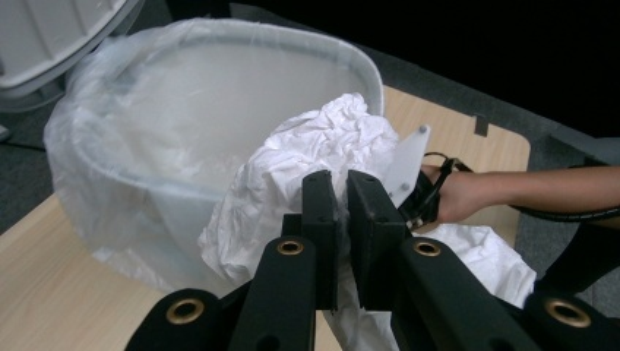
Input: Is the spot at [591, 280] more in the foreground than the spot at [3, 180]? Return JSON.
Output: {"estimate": true}
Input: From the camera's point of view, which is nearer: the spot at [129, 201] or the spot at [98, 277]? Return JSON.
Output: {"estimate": "spot at [129, 201]"}
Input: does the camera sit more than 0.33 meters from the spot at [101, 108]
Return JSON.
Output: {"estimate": false}
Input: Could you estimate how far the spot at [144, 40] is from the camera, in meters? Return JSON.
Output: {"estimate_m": 0.250}
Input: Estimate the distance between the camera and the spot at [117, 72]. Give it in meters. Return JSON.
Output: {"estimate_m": 0.228}
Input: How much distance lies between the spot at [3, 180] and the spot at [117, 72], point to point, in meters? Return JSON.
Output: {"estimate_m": 1.508}
